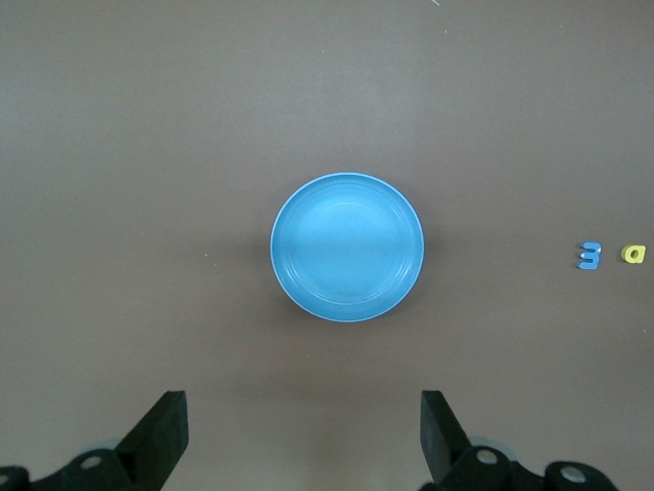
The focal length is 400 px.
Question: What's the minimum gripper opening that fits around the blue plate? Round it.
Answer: I'd estimate 0.20 m.

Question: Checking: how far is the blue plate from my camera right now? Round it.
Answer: Somewhere near 0.53 m.

